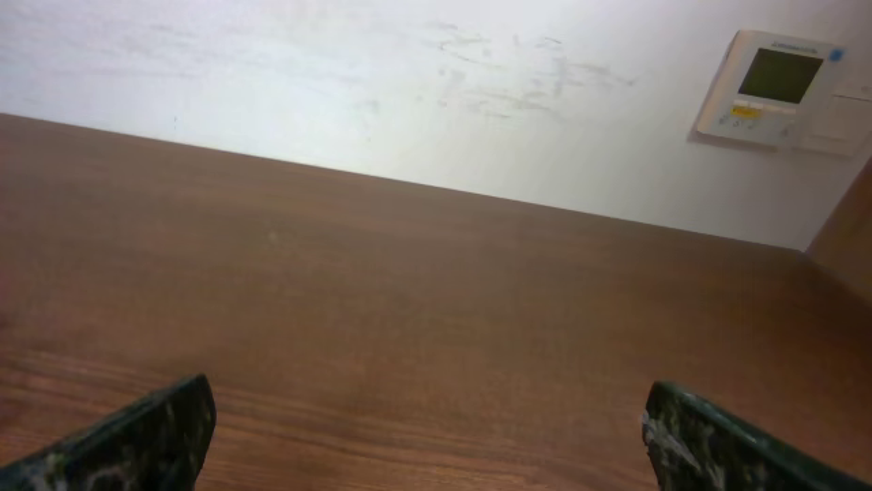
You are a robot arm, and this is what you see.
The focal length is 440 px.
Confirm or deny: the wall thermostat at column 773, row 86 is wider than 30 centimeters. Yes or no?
no
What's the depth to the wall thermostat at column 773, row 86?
Depth: 0.527 meters.
